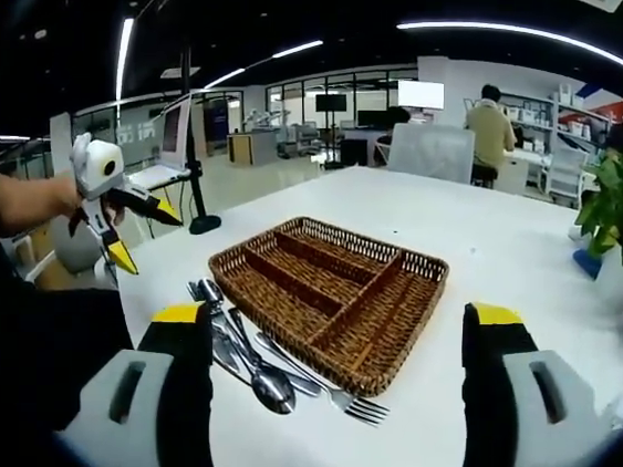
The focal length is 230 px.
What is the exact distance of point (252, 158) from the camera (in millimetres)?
4996

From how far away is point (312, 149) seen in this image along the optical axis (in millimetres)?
5508

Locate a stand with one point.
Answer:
[194,182]

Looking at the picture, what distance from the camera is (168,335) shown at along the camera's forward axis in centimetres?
7.3

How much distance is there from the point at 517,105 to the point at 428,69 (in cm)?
195.8

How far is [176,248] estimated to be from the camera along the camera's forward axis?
0.539 meters

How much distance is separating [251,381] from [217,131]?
6.405 meters

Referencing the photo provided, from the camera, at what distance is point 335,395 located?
0.224m

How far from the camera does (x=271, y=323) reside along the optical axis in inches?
11.51

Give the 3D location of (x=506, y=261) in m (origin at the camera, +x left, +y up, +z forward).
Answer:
(-0.449, -0.082, 0.406)

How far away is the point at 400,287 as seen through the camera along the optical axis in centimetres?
37.9

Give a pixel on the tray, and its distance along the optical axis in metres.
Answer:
[374, 245], 0.443 metres

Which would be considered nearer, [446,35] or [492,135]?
[492,135]

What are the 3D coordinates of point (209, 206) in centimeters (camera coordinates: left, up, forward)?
(146.6, 35.7, 312.7)

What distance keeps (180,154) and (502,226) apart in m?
1.047

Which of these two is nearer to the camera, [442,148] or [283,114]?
[442,148]

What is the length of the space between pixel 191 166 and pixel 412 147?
103.5 cm

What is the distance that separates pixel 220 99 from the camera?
5118 mm

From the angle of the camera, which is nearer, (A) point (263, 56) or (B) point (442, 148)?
(B) point (442, 148)
